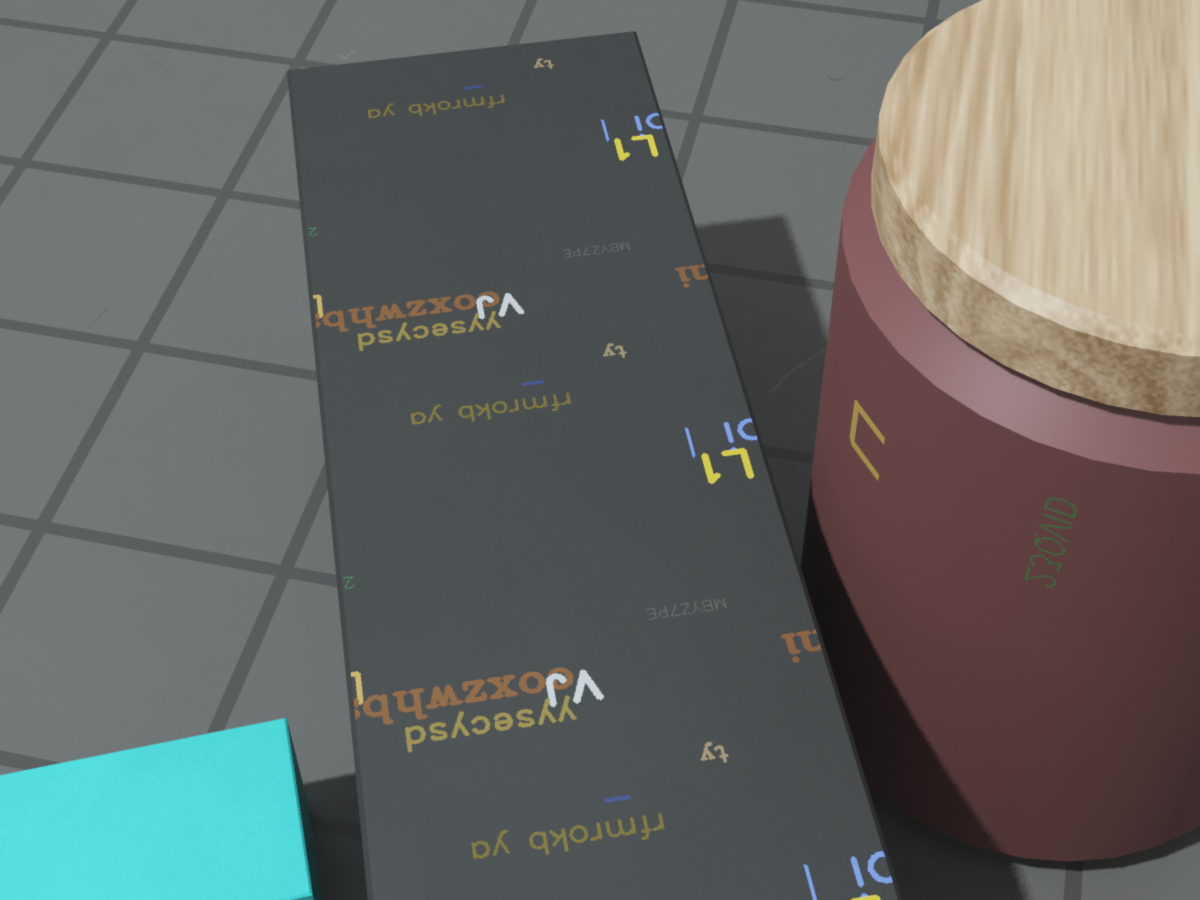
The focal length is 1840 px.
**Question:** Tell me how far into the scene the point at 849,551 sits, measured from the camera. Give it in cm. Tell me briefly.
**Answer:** Roughly 29.4 centimeters from the viewpoint.

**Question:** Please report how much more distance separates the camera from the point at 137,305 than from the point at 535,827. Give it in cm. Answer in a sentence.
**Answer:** The point at 137,305 is 16.8 centimeters farther back.

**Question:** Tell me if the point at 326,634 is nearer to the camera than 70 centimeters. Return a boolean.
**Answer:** true

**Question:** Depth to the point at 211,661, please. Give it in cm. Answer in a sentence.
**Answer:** I'd estimate 35.3 centimeters.

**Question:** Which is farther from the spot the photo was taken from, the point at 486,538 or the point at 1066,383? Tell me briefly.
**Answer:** The point at 486,538, by depth.

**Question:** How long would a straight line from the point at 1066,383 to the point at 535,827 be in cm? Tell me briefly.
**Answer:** Around 9.2 centimeters.

